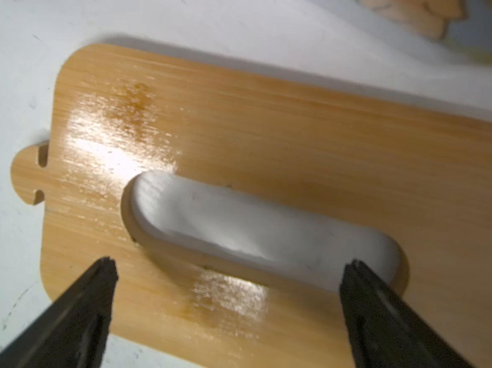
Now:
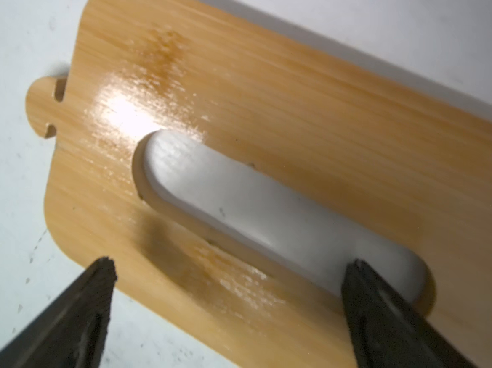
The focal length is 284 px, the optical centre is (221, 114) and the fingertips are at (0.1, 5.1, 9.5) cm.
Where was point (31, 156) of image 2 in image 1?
[8, 223]
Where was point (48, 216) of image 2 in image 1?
[45, 280]
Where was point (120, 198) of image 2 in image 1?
[114, 246]
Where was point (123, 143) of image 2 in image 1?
[109, 192]
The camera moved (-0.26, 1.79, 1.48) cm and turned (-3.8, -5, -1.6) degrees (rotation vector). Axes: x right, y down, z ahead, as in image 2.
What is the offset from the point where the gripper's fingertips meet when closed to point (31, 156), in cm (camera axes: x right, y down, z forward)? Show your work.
Same point in image 1: (8, 223)
Lens distortion: small, but non-square pixels can throw off triangulation
Estimated depth ≈ 12.6 cm
Right of the camera ≈ -8.5 cm
Down from the camera ≈ 1.7 cm
From the fingertips = (right, down, depth) - fingertips = (-8.5, 1.7, 12.6) - (0.1, 5.1, 9.5) = (-8.6, -3.4, 3.1) cm
Would closing now pinch that exact spot? no
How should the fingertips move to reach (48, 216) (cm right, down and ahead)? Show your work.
Same point in image 1: (45, 280)
Lens distortion: small, but non-square pixels can throw off triangulation
Estimated depth ≈ 11.6 cm
Right of the camera ≈ -7.1 cm
Down from the camera ≈ 3.9 cm
From the fingertips = (right, down, depth) - fingertips = (-7.1, 3.9, 11.6) - (0.1, 5.1, 9.5) = (-7.2, -1.2, 2.1) cm
Would closing now pinch that exact spot? no
